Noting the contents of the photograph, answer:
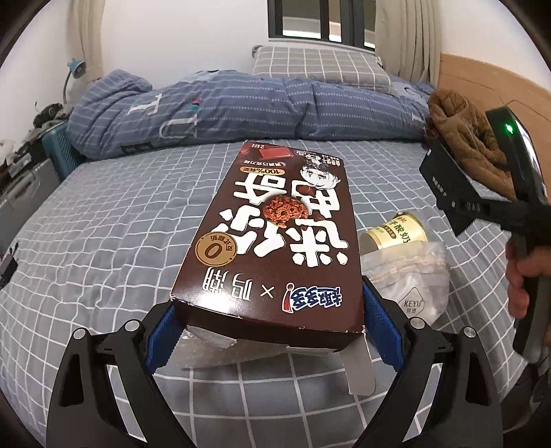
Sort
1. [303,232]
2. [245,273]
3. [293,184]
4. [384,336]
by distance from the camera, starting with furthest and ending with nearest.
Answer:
[293,184], [303,232], [245,273], [384,336]

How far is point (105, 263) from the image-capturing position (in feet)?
0.815

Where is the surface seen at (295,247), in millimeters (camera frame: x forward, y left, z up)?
(108, -11, -11)

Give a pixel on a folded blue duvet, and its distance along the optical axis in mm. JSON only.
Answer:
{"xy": [241, 107], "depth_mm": 590}

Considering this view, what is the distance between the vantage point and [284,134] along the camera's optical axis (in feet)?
2.215

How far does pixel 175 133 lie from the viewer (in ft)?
2.067

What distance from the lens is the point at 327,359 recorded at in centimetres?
16.6

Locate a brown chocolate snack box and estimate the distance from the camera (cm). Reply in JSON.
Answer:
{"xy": [276, 224], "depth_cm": 11.7}

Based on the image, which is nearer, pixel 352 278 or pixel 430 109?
pixel 352 278

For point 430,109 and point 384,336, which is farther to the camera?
point 430,109

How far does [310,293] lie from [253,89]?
681mm

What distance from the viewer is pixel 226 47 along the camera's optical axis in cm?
79.1

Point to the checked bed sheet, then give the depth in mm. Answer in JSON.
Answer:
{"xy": [103, 241], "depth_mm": 285}

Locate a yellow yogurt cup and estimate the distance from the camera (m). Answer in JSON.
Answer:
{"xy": [399, 231], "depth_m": 0.197}

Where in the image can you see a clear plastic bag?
[410,276]

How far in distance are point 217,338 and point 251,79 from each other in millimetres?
748

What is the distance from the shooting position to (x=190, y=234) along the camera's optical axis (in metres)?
0.303

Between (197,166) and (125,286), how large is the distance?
39.1 cm

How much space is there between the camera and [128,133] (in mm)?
606

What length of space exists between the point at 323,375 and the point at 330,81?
91.2 cm

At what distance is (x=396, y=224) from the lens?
0.677ft

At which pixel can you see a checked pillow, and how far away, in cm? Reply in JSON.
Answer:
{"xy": [320, 65], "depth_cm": 70.2}

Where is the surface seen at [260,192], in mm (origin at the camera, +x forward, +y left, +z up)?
(133, 8, 21)
